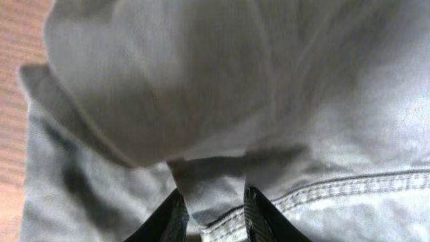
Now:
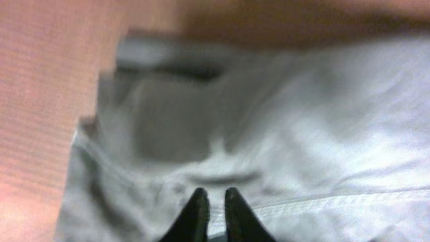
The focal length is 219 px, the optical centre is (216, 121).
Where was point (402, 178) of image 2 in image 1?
out of view
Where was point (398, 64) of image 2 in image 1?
out of view
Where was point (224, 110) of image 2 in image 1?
[255, 66]
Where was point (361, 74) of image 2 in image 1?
out of view
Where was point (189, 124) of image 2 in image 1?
[205, 86]
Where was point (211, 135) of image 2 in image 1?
[237, 103]
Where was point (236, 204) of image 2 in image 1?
on the gripper
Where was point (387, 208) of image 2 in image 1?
out of view
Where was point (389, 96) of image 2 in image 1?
out of view
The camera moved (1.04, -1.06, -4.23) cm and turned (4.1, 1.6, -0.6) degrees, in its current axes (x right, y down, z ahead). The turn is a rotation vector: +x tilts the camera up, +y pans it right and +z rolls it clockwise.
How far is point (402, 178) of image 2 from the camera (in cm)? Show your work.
Match in image 1: out of view, so can't triangulate
Depth by eye ~ 16.2 cm
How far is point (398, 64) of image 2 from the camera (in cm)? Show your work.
Match in image 1: out of view, so can't triangulate
Depth by eye ~ 13.7 cm
